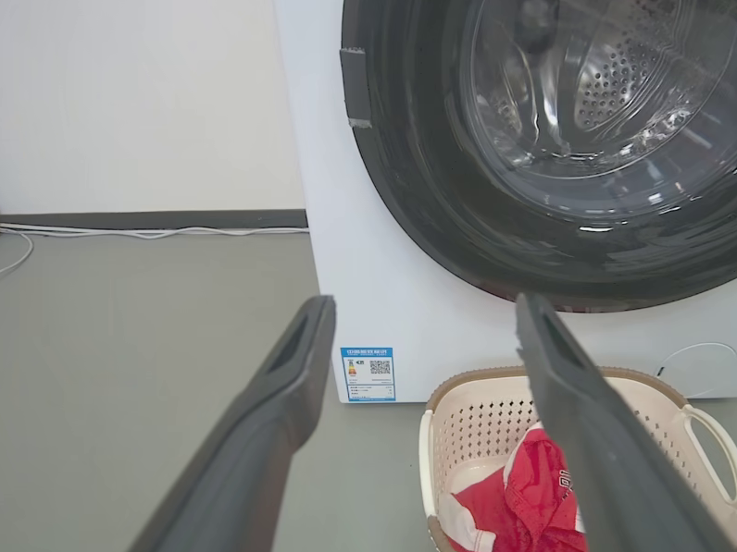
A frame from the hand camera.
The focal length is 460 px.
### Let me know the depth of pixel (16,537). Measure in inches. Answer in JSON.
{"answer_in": 22.5}

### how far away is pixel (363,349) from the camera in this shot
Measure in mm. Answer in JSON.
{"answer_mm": 566}

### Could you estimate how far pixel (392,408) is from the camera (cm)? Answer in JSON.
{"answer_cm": 63.9}

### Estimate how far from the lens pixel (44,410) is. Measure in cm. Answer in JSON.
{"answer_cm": 71.2}

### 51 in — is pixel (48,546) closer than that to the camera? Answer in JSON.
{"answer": true}

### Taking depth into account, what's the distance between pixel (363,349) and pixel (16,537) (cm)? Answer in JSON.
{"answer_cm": 45.0}

